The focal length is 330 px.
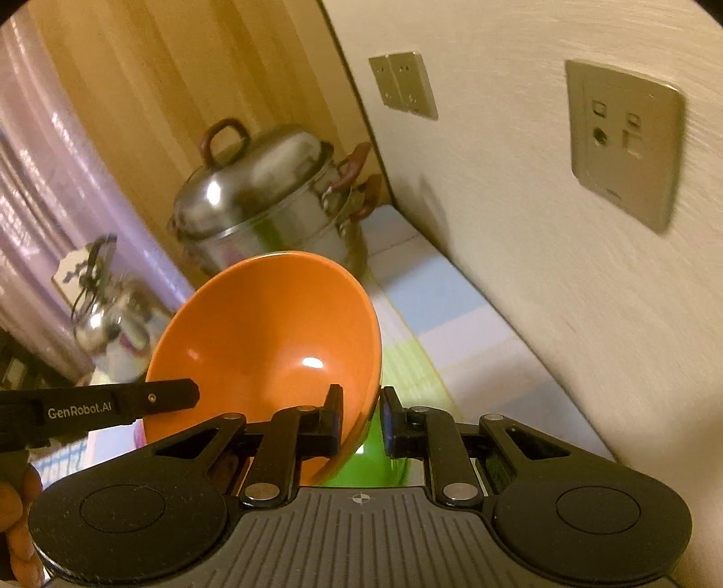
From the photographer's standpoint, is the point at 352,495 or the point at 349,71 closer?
the point at 352,495

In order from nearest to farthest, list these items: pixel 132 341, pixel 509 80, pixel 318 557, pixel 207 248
pixel 318 557, pixel 509 80, pixel 207 248, pixel 132 341

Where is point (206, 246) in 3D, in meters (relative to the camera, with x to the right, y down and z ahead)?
(-0.218, -0.094, 0.442)

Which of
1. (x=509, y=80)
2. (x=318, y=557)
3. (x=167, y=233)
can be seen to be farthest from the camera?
(x=167, y=233)

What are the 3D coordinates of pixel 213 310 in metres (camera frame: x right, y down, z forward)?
(-0.089, -0.001, 0.194)

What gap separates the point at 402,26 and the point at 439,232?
13.65 inches

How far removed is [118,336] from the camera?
0.525 meters

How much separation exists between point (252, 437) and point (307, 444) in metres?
0.015

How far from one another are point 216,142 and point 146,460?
632mm

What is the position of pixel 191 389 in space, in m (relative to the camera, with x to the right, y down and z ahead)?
(-0.095, 0.043, 0.172)

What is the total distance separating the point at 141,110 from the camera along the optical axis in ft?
1.459

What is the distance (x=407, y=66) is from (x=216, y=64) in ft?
1.214

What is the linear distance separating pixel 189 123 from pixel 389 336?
52.8 centimetres

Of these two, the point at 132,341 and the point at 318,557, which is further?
the point at 132,341

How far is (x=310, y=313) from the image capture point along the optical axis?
0.196 meters

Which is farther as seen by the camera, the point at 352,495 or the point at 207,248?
the point at 207,248

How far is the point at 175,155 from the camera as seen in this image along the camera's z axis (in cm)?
52.7

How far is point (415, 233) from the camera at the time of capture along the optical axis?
62.2 centimetres

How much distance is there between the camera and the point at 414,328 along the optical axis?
0.483 metres

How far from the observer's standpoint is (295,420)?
8.7 cm

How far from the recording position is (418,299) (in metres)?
0.516

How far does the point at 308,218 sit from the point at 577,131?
34.6cm

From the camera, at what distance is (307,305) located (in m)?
0.195
